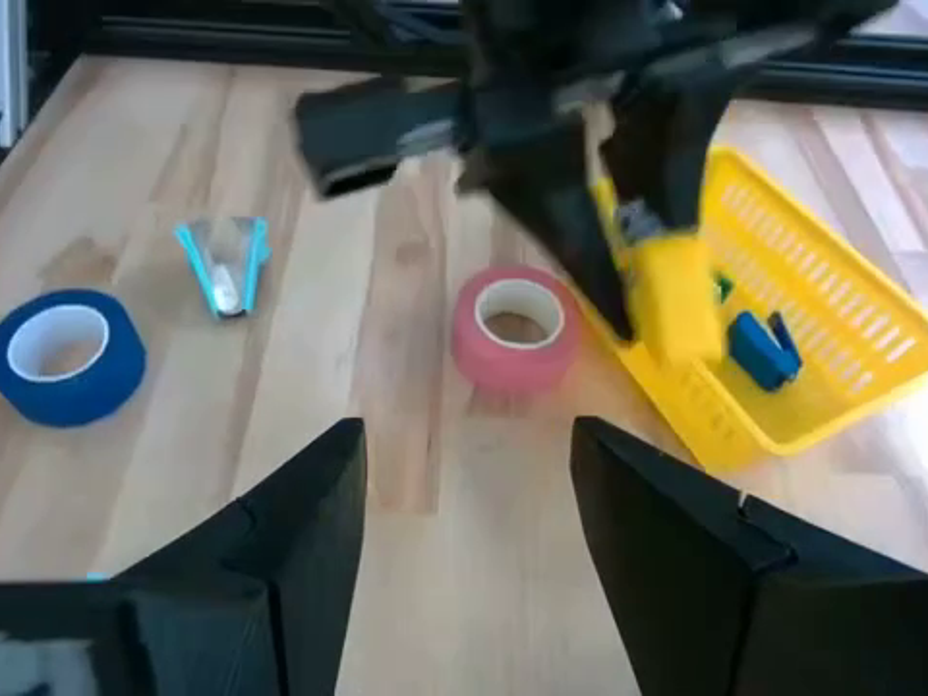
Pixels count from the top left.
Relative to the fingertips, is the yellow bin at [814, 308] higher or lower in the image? higher
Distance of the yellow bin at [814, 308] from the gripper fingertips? 26.4 centimeters
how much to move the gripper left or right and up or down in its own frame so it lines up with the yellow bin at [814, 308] 17.7 centimeters to the right and 3.4 centimeters down
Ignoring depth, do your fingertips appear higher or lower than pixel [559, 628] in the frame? higher
